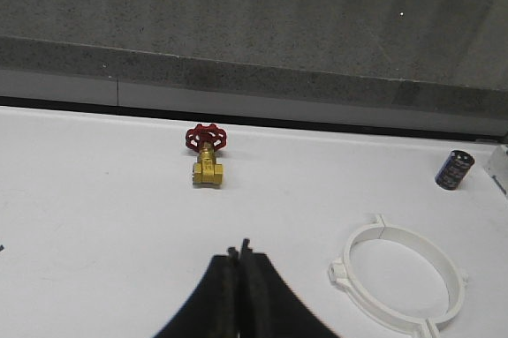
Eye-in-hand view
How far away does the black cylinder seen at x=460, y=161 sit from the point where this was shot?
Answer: 55.5 cm
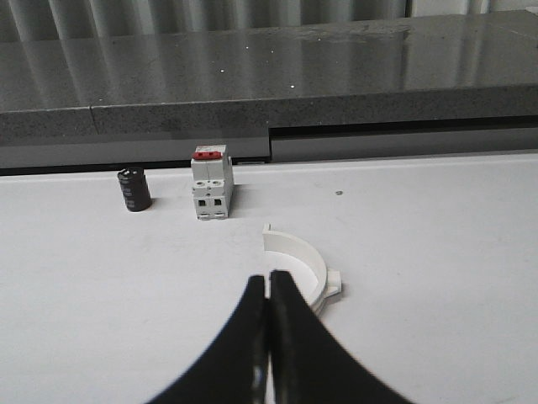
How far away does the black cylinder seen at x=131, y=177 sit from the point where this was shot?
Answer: 46.8 cm
